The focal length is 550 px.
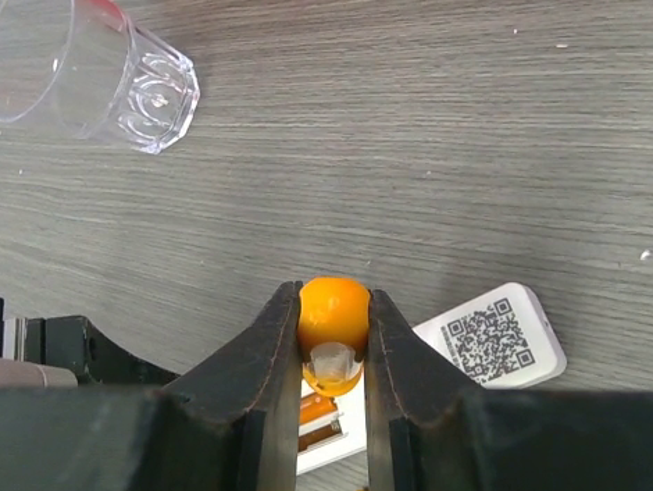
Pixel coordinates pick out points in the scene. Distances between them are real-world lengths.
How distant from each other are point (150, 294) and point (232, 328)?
0.069 meters

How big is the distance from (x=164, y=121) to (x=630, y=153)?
0.244 metres

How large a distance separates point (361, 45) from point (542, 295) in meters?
0.150

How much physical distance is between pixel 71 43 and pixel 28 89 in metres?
0.069

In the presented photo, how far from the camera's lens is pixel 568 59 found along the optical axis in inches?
8.41

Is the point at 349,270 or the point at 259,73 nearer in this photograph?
the point at 349,270

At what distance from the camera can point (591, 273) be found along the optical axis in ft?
0.654

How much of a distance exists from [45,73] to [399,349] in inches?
11.73

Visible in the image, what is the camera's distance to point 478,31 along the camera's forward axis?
236mm

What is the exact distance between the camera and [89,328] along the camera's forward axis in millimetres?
181

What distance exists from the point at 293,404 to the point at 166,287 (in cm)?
23.8

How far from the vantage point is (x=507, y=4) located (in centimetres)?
23.1

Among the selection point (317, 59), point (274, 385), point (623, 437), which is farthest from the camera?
point (317, 59)

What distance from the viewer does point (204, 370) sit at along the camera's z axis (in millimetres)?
89

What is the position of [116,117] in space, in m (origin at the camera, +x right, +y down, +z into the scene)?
(-0.114, -0.069, 0.296)

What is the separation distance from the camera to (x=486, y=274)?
221 mm

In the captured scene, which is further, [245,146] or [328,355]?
[245,146]

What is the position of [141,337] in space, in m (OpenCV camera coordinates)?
(-0.110, 0.055, 0.328)

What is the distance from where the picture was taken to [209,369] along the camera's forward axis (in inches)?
3.52

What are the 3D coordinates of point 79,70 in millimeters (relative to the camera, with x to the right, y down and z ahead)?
(-118, -84, 261)

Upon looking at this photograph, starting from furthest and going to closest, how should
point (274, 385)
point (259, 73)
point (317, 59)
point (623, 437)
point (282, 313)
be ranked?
point (259, 73) > point (317, 59) > point (282, 313) > point (274, 385) > point (623, 437)

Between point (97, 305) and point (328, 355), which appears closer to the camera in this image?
point (328, 355)

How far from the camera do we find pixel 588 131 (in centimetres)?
20.6
